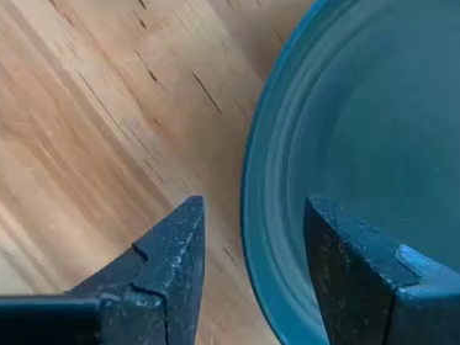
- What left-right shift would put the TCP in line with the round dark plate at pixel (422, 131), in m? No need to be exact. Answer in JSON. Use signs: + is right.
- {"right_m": 0.08}
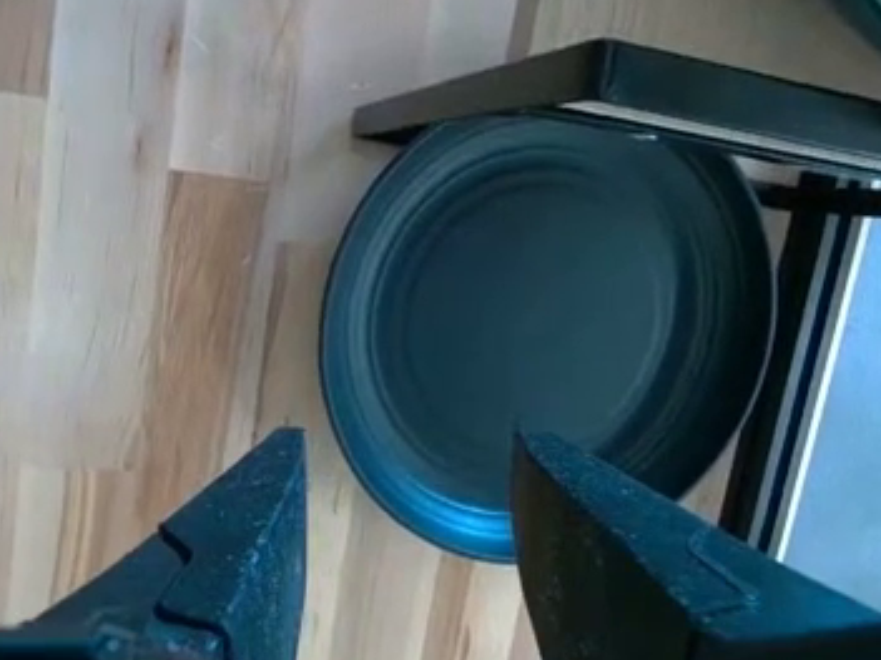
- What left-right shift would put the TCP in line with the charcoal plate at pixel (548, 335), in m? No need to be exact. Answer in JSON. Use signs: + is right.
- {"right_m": 0.08}
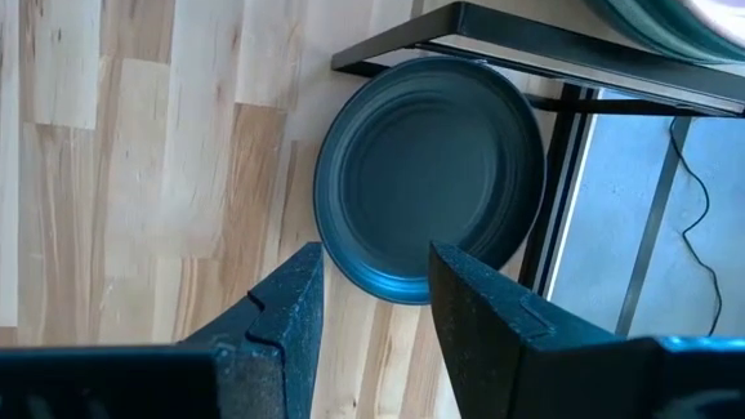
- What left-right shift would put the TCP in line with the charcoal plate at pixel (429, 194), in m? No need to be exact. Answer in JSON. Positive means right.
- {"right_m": 0.06}
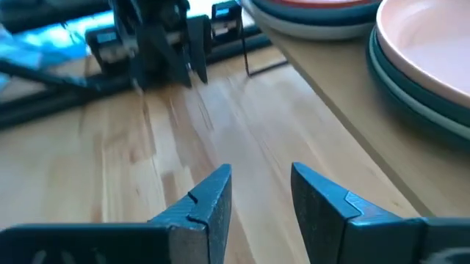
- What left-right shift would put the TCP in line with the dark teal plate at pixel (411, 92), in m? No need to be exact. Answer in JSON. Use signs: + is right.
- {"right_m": 0.10}
